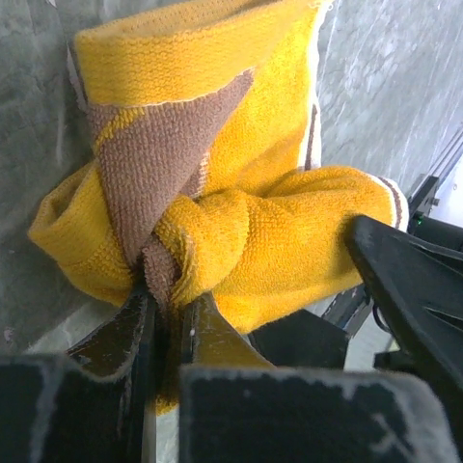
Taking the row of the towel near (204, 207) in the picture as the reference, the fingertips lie below it.
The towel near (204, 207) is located 1.4 in from the end effector's fingertips.
